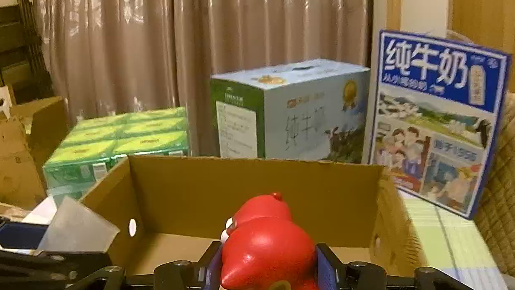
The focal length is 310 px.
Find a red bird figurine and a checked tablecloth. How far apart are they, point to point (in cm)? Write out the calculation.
Red bird figurine: pixel (270, 257), depth ~ 11.7 cm
Checked tablecloth: pixel (449, 241), depth ~ 41.4 cm
Gap in the image plane ~ 28.4 cm
Depth gap = 41.4 - 11.7 = 29.7 cm
Total distance = sqrt(gap in the image plane**2 + depth gap**2) = sqrt(28.4**2 + 29.7**2) = 41.1 cm
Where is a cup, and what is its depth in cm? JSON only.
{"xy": [75, 230], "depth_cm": 17.9}
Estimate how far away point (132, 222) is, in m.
0.402
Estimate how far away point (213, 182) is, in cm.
38.6
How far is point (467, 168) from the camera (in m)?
0.431
